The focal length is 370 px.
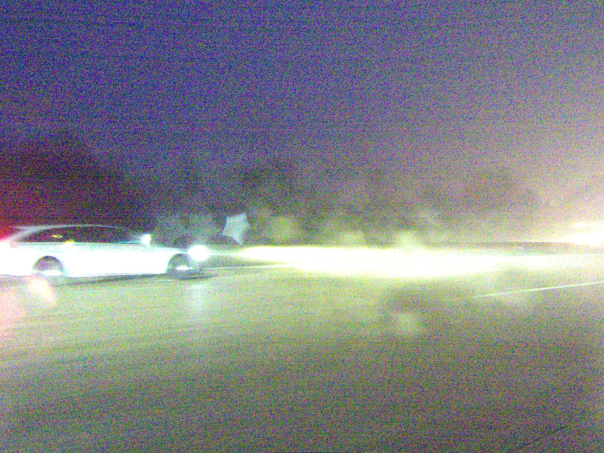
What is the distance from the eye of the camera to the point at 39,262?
352 inches

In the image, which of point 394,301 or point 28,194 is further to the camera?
point 28,194

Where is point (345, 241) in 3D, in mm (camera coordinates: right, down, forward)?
(2080, 669, 17328)

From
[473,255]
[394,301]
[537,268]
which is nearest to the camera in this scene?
[394,301]

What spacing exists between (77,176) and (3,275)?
1659 inches

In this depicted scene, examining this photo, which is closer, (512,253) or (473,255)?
(473,255)

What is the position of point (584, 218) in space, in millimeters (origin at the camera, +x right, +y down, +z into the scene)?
(43219, -1168, 55146)

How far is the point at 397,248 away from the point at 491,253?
7.13 metres

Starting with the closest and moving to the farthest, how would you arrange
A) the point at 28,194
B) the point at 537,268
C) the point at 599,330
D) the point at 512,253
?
the point at 599,330 < the point at 537,268 < the point at 512,253 < the point at 28,194

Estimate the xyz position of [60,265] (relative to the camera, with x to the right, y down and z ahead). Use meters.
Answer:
(-5.77, 0.91, 9.12)

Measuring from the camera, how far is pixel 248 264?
1432 centimetres

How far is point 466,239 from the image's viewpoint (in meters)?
21.4

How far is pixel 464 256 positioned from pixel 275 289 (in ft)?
48.0

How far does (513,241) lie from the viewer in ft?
78.2

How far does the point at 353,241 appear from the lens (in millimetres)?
17413

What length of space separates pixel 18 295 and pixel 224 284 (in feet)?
14.9

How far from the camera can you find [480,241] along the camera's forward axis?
22.1 metres

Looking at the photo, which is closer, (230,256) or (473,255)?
(230,256)

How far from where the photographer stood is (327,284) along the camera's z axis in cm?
954

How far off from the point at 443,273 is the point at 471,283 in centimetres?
192

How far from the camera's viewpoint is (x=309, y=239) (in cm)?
1963

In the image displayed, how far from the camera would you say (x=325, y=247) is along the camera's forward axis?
1674 centimetres

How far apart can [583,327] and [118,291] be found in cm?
877
